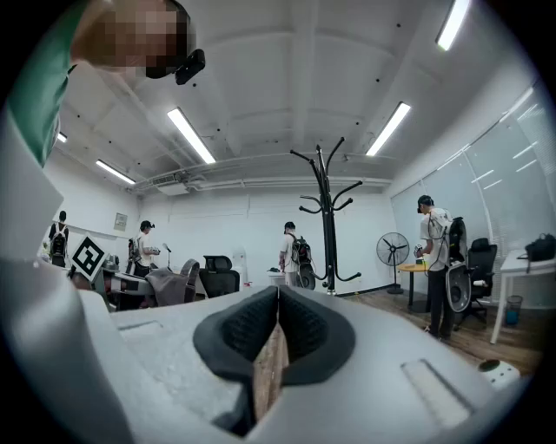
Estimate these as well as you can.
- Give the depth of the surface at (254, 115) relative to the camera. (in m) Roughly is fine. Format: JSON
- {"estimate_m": 2.3}
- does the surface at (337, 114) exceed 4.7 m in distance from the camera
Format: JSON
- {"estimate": false}
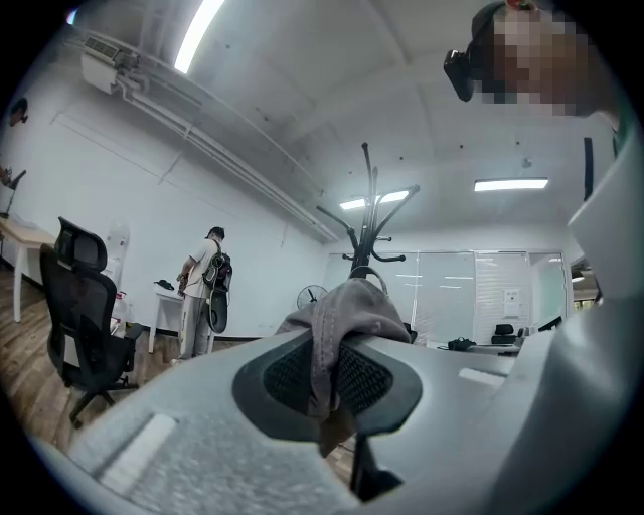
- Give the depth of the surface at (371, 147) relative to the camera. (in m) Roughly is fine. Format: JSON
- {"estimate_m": 2.4}
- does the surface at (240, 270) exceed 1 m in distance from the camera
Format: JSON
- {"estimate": true}
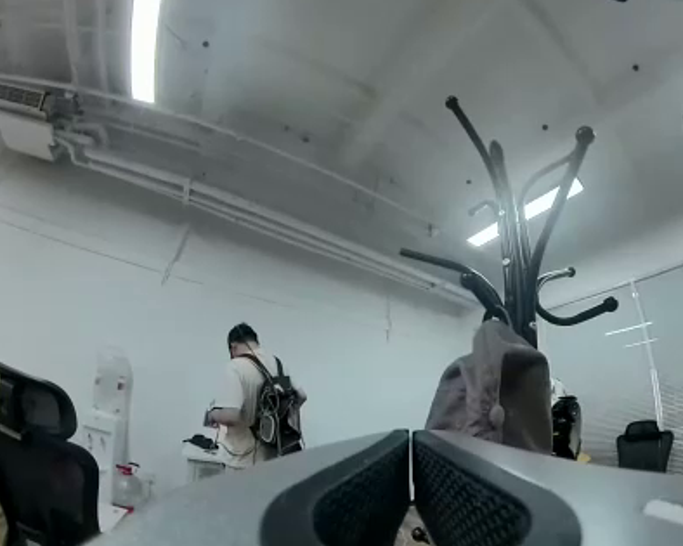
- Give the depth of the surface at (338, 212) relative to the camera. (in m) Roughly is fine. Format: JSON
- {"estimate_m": 3.3}
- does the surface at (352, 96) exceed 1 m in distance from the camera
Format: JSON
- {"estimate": true}
